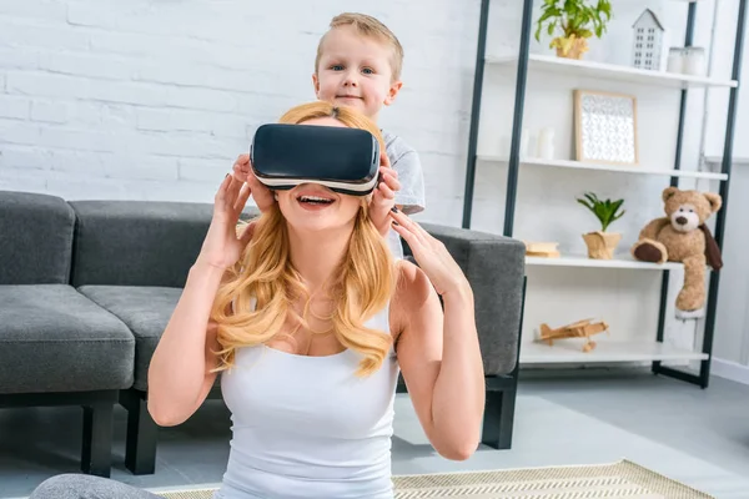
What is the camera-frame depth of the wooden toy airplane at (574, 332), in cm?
392.4
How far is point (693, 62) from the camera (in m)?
3.945
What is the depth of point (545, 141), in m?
3.734
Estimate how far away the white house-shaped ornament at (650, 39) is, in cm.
392.0
